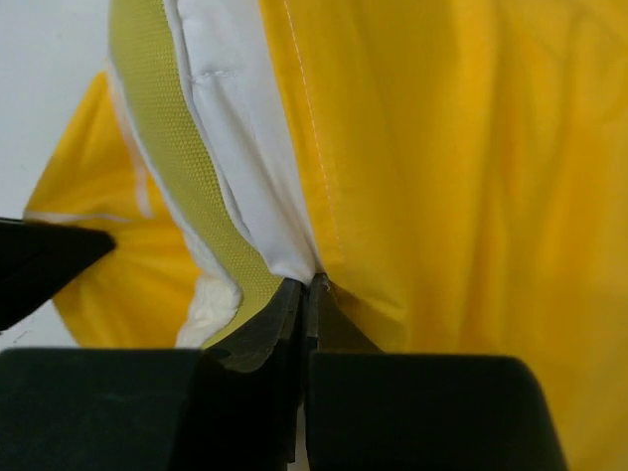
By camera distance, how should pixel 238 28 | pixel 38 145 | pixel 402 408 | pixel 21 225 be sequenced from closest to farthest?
1. pixel 402 408
2. pixel 238 28
3. pixel 21 225
4. pixel 38 145

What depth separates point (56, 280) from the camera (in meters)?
0.250

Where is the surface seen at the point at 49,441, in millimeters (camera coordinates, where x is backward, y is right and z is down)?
(-30, -20, 16)

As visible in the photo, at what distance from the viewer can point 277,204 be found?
131 mm

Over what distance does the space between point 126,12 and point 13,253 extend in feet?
0.559

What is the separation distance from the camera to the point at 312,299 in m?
0.114

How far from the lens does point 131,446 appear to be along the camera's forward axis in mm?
29

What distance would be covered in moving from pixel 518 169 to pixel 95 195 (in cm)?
25.0

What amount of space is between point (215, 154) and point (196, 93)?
0.021 metres

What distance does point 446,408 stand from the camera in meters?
0.030

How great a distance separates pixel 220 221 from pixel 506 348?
0.504 ft

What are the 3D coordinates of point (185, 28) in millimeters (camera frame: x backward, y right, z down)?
(-128, -43, -68)

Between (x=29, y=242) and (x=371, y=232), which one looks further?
(x=29, y=242)

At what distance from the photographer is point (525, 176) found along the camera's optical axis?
195 millimetres

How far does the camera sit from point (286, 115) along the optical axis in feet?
0.426

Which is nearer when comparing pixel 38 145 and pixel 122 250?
pixel 122 250

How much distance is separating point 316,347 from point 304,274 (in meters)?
0.054

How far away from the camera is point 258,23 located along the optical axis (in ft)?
0.414

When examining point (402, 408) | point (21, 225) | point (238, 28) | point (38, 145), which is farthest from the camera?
point (38, 145)

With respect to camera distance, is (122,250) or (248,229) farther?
(122,250)

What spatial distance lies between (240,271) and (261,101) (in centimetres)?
6.6

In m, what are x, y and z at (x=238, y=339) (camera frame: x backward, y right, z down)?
(-0.084, -0.016, 0.022)

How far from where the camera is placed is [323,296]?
115mm
